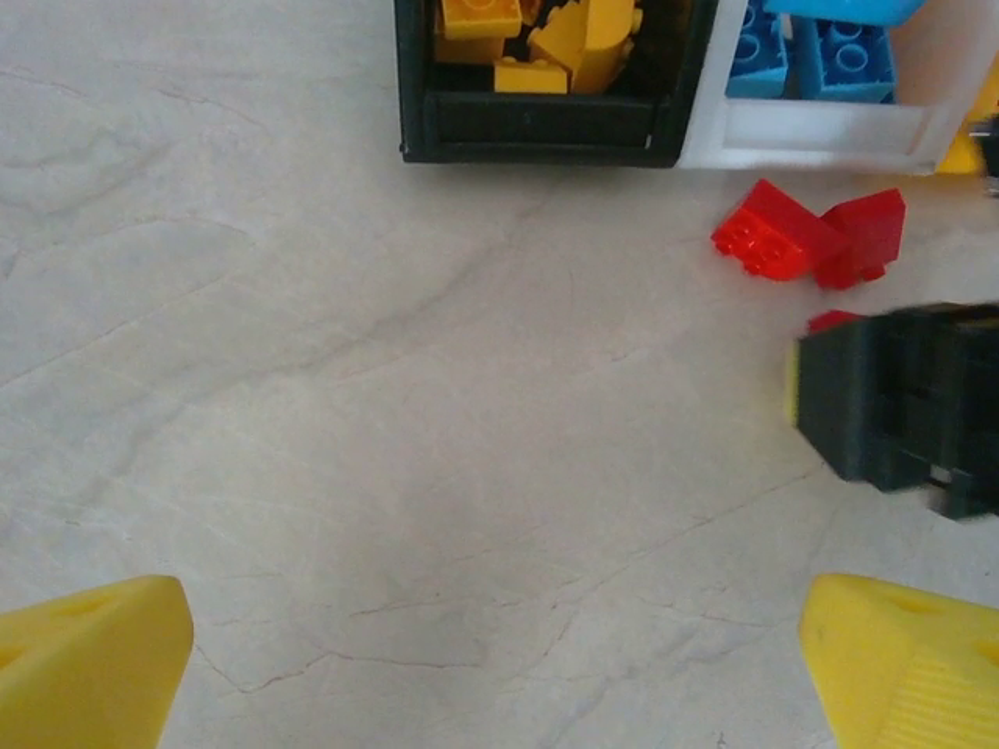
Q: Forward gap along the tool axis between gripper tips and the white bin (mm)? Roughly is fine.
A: About 214 mm along the axis.
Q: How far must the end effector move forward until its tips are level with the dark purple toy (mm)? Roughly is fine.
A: I'd need a view that shows the dark purple toy, and this one doesn't.
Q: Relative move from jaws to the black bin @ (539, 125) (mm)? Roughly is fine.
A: The black bin @ (539, 125) is 20 mm to the right, 55 mm up and 202 mm forward.
